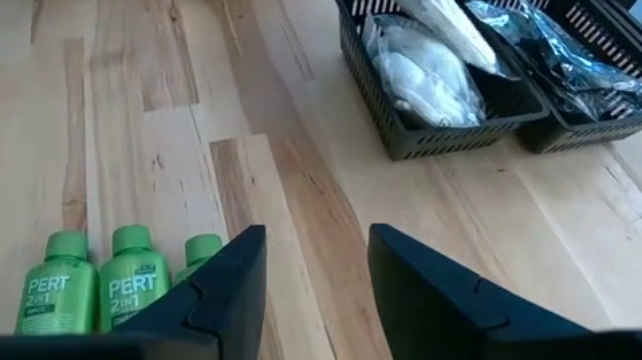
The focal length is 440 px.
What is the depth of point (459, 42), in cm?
30.5
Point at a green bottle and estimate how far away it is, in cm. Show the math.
Position in the image: (58, 293)
Endpoints: (26, 280), (95, 287)
Apparent size = sqrt((95 - 26)^2 + (287 - 280)^2) = 69 px
Physical size: about 3.6 cm
Depth = focal length * physical size / apparent size = 440 * 3.6 / 69 = 23.0 cm
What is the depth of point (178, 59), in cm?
37.2
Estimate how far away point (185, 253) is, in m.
0.26
